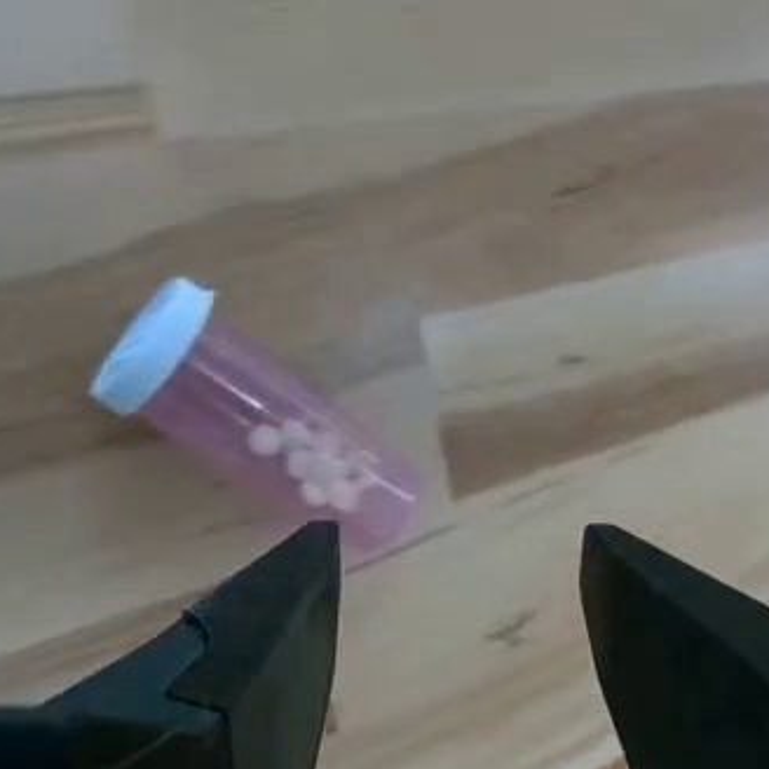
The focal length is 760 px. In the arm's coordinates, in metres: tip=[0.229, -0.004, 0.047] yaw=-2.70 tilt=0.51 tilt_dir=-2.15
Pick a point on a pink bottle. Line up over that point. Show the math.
Pink bottle: pixel (256, 434)
Where the gripper would land: (329, 493)
Gap right in the picture ≈ -0.016 m
Gap up in the picture ≈ 0.014 m
Picture right, in the arm's axes = (cos(yaw), sin(yaw)) = (cos(-2.70), sin(-2.70)) = (-0.904, -0.427)
Picture up, in the arm's axes = (-sin(yaw), cos(yaw)) = (0.427, -0.904)
Move = gap right × picture right + gap up × picture up = -0.016 × (-0.904, -0.427) + 0.014 × (0.427, -0.904) = (0.020, -0.006) m
Goal = tip + move = (0.229, -0.004) + (0.020, -0.006) = (0.249, -0.010) m
Length of the move = √(0.020² + (-0.006)²) = 0.021 m
Lined up before the move (within 0.02 m)? 0.021 ≥ 0.02, so no
